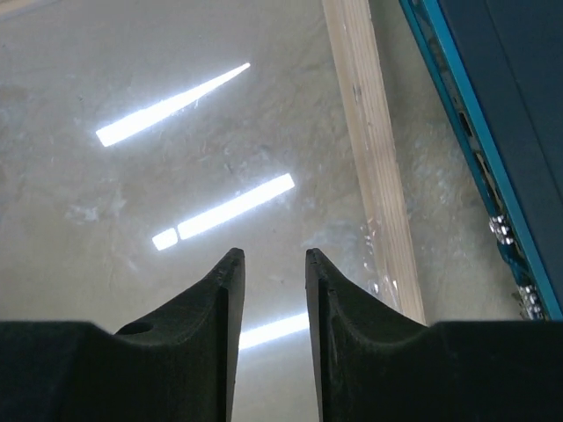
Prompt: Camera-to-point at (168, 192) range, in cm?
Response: 23.2 centimeters.

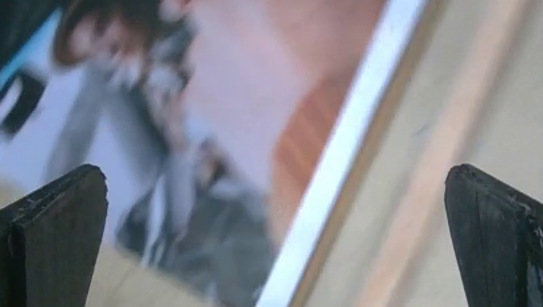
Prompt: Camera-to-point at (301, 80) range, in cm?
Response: 31.4 centimeters.

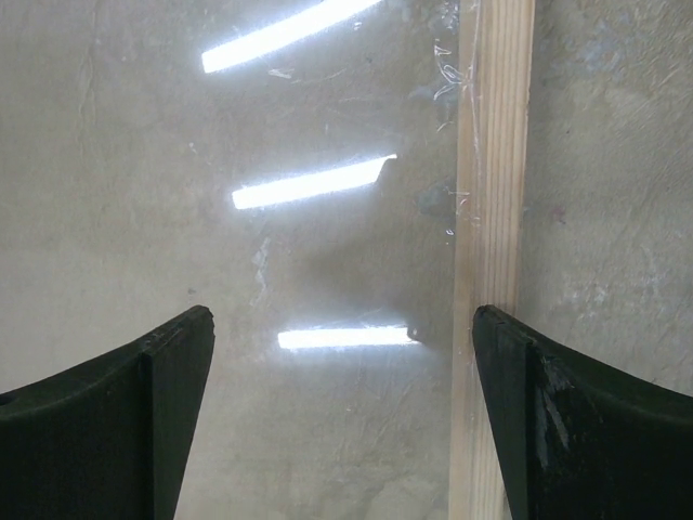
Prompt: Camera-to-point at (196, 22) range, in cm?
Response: 16.9 centimeters.

